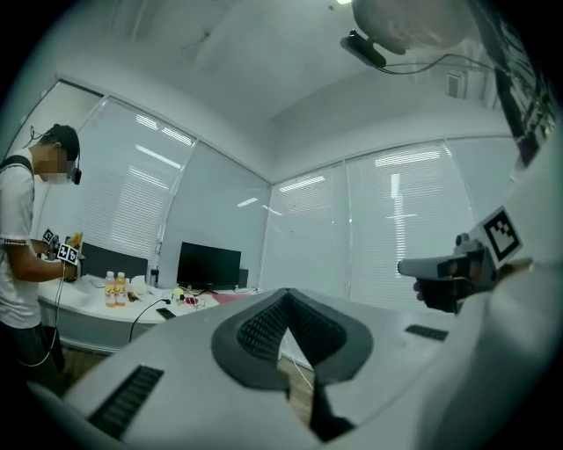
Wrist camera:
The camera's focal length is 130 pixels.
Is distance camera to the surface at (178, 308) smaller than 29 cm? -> no
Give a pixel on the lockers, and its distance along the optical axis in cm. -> not in frame
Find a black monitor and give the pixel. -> (208, 265)
